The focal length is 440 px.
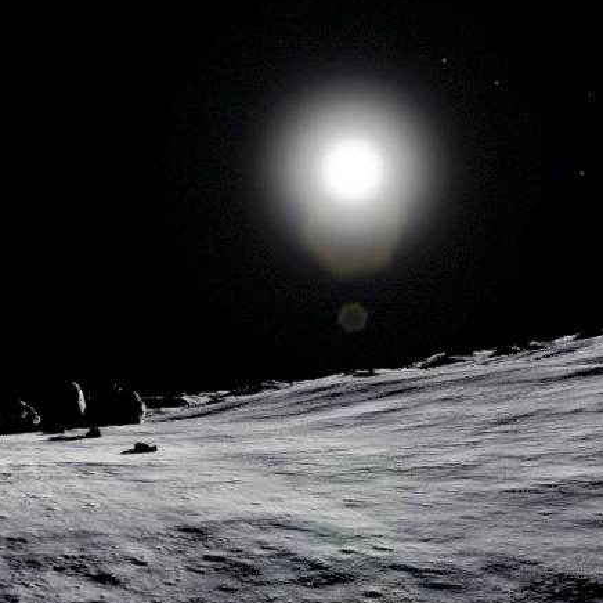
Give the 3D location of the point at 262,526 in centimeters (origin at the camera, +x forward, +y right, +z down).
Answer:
(1376, -125, 740)

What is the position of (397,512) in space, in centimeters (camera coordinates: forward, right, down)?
(1433, 337, 746)

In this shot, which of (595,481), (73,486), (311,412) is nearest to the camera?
(595,481)

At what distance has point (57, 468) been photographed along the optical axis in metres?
25.0

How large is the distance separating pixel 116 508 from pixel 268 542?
6610mm

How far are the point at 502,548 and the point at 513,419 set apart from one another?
76.2 ft

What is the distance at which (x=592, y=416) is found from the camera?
27.2m

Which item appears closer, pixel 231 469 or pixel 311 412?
pixel 231 469

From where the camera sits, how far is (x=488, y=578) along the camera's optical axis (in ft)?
30.6

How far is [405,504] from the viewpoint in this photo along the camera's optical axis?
595 inches

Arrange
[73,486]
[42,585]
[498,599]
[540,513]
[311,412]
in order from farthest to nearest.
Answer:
[311,412] > [73,486] > [540,513] > [42,585] > [498,599]

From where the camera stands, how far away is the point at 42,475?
2239cm

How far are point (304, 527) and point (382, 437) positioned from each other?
2006 centimetres

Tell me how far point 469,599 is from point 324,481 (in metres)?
11.2

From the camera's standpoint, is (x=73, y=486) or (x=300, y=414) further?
(x=300, y=414)

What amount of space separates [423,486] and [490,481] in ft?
8.91

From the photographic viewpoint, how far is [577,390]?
130 ft

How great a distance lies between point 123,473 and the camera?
22.9 meters

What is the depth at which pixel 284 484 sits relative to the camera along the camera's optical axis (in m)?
19.2

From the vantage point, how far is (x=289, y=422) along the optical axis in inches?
2270

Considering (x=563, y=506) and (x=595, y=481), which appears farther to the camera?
(x=595, y=481)

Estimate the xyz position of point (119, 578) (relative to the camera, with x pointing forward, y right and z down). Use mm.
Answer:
(10636, -4426, 6898)

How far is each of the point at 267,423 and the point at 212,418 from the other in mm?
22956
